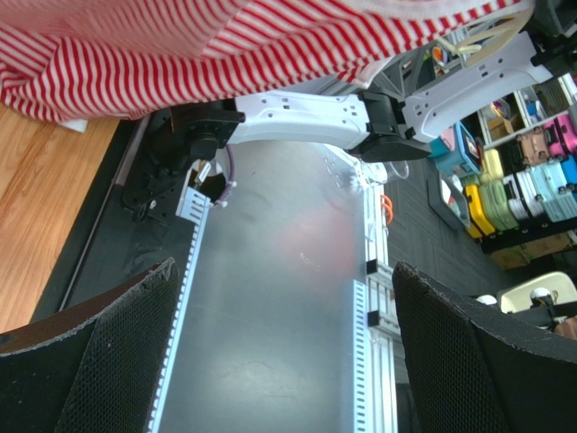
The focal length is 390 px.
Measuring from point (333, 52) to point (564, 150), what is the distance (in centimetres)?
423.6

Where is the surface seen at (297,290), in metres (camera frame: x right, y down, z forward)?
(0.015, 0.120, 0.631)

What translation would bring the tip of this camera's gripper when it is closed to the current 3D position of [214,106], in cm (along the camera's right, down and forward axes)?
(-7.9, -14.0, 27.4)

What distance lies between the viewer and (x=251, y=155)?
66.7 centimetres

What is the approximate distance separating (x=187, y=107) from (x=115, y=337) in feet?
1.18

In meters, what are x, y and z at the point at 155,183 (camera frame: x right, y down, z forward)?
(-0.168, -0.041, 0.492)

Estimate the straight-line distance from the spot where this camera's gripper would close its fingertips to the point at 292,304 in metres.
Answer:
0.48

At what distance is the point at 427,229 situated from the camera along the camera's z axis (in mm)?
3248

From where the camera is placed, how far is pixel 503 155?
13.414 ft

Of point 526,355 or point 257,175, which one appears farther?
point 257,175

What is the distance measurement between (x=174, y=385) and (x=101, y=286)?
13.6 cm

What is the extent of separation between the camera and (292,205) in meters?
0.70

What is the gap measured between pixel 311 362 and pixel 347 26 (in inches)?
18.84

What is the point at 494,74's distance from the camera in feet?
1.55

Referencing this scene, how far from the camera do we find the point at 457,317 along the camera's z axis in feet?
0.30

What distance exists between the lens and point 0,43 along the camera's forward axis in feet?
1.20

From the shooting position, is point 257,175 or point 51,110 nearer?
point 51,110

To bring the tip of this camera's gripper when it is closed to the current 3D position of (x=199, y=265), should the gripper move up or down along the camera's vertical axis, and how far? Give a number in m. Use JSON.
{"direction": "down", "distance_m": 0.044}

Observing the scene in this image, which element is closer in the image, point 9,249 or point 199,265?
point 9,249

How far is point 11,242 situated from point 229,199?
0.949 feet

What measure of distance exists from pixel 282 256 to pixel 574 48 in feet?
1.49

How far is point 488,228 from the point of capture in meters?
3.96

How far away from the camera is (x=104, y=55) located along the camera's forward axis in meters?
0.35

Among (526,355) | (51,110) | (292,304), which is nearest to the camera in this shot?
(526,355)

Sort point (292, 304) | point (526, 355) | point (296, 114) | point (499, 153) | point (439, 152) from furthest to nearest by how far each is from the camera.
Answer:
1. point (499, 153)
2. point (439, 152)
3. point (292, 304)
4. point (296, 114)
5. point (526, 355)

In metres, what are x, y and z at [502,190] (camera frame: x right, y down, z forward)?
(2.101, -0.251, 3.833)

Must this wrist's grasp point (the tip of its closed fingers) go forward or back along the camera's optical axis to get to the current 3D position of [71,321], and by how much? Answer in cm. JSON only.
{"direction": "back", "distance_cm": 6.2}
